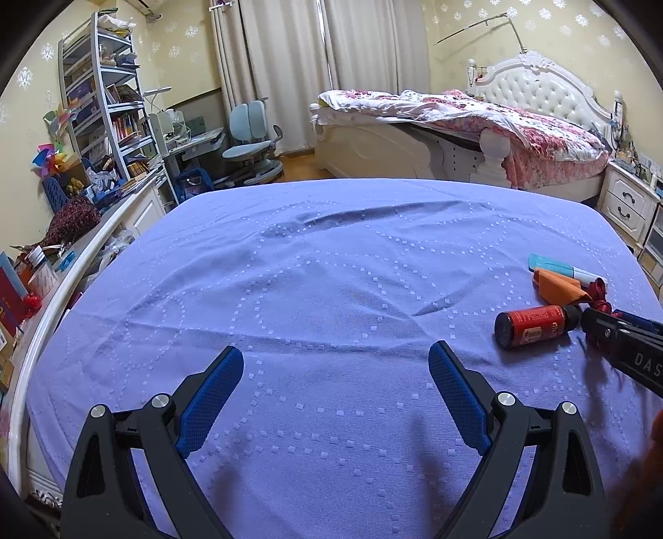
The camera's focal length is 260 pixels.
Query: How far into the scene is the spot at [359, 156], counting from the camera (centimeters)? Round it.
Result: I'd say 143 cm.
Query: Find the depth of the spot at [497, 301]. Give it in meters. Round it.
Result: 0.16 m from the camera.
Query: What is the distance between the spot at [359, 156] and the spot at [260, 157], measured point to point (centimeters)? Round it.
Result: Around 130 cm, point to point.
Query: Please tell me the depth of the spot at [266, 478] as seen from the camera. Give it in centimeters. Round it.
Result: About 10 cm from the camera.
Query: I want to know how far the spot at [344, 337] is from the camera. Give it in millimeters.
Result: 162 mm.
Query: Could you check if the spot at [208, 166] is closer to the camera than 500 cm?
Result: Yep
